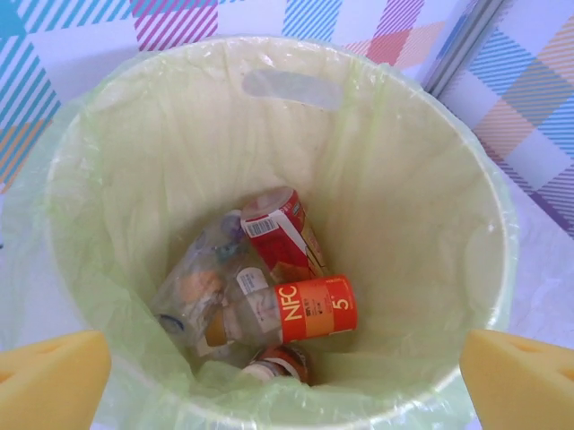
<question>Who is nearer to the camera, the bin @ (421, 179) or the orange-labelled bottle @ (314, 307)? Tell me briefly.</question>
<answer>the bin</answer>
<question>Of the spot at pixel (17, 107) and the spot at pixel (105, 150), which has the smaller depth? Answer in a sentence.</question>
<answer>The spot at pixel (105, 150) is the nearer one.</answer>
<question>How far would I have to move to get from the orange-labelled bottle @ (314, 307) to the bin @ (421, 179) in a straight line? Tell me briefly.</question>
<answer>Around 16 cm, point to point.</answer>
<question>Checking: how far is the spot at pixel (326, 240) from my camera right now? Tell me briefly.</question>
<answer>Roughly 43 cm from the viewpoint.</answer>
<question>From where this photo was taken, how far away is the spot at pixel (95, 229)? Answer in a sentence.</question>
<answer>It's roughly 20 cm from the lens.</answer>
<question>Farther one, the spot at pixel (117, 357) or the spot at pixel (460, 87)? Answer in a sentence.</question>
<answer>That's the spot at pixel (460, 87).</answer>
